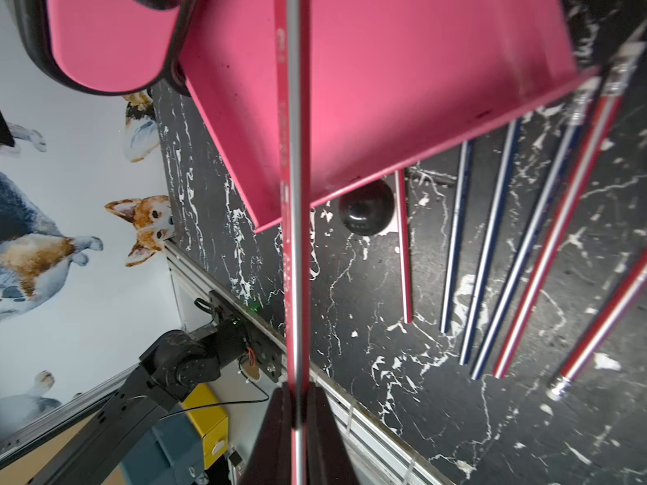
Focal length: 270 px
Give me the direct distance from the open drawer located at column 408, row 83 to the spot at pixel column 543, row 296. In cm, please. 14.7 cm
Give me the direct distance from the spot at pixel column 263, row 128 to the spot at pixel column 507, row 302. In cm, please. 20.1 cm
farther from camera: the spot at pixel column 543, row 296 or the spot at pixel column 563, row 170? the spot at pixel column 543, row 296
